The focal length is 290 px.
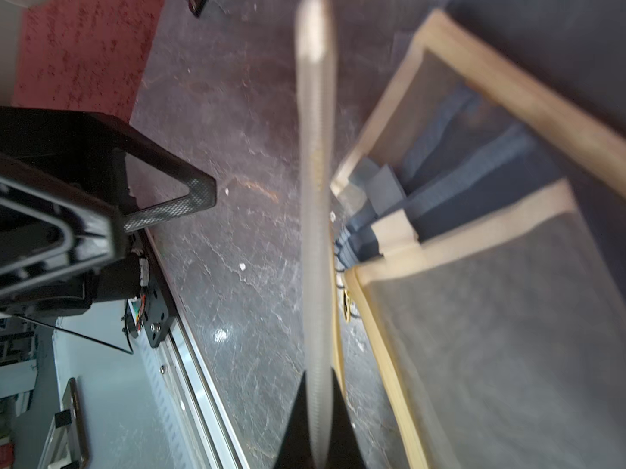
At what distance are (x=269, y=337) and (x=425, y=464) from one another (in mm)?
143

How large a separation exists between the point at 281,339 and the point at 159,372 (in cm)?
23.3

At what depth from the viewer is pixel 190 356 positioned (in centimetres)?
34.2

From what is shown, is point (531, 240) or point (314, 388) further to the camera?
point (531, 240)

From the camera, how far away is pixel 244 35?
0.306m

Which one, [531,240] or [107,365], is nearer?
[531,240]

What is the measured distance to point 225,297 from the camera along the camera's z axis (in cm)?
30.5

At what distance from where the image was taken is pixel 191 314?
1.133 ft

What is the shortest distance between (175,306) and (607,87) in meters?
0.420

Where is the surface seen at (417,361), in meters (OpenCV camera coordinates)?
(0.056, 0.064, 0.159)

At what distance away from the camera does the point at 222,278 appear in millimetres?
309

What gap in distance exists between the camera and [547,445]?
119 millimetres

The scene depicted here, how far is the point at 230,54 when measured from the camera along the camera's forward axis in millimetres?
322

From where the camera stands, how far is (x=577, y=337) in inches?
4.18

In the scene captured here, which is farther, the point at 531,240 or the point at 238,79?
the point at 238,79

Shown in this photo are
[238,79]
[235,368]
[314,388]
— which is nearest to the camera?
[314,388]

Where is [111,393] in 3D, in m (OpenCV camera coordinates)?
(-0.336, 0.247, 0.488)

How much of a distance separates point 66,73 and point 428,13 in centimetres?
57.9

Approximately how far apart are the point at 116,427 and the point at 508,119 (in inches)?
24.39

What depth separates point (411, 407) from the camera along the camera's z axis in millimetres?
167

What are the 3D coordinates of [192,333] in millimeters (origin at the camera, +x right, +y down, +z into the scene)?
(-141, 107, 342)

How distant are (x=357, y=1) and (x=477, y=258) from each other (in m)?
0.201

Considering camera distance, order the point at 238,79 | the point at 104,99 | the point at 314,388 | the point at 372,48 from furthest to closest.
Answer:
the point at 104,99 → the point at 238,79 → the point at 372,48 → the point at 314,388
